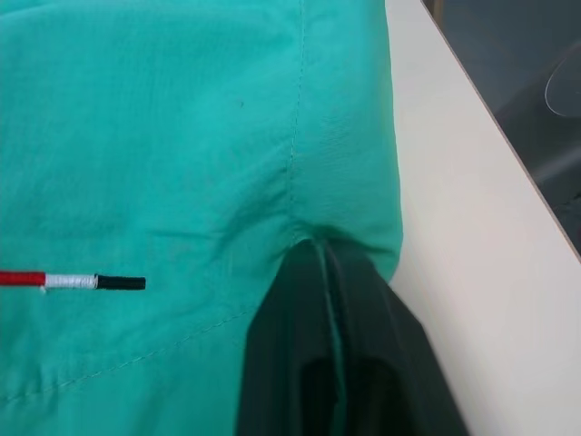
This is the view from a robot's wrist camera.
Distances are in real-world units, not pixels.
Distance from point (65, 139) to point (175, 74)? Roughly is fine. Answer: 4 cm.
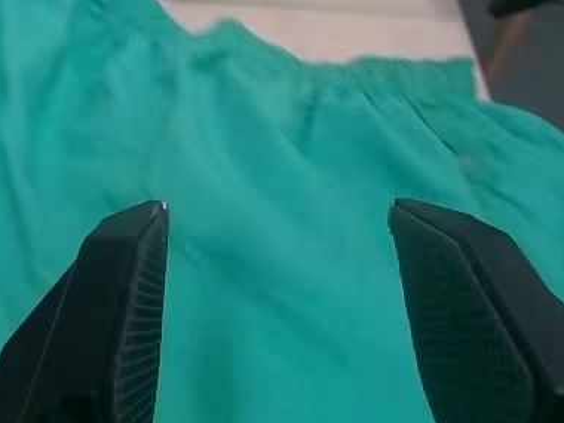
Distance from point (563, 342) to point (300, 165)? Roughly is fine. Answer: 18 cm.
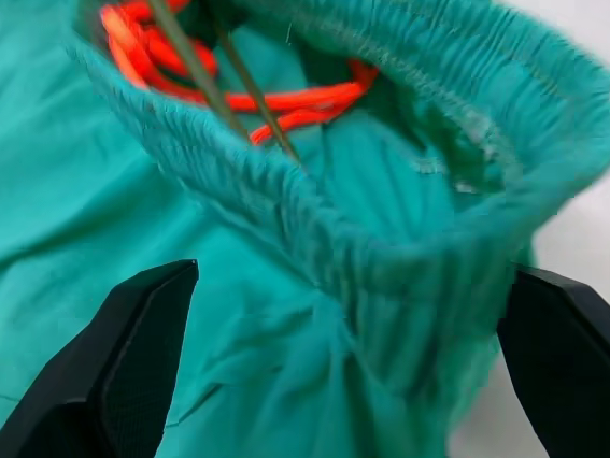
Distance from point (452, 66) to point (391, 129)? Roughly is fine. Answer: 4 cm.
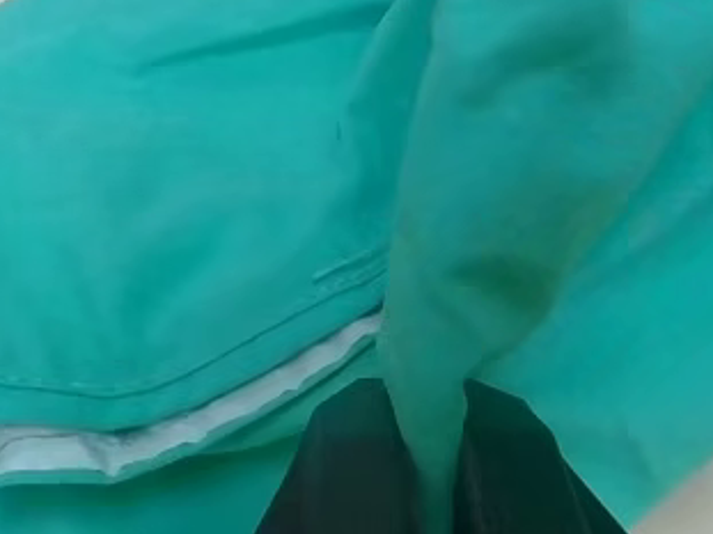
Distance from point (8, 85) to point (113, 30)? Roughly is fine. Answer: 2 cm.
